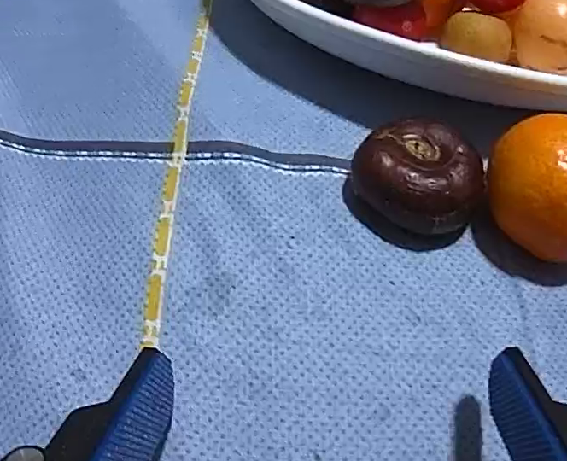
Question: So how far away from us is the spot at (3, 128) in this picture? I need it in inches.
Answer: 7.3

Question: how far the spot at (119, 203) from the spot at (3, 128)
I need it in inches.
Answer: 2.7

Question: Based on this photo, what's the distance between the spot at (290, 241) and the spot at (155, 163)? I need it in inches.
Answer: 2.2

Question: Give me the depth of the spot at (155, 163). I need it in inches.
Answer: 6.9

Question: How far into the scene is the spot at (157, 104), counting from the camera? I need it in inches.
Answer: 7.6

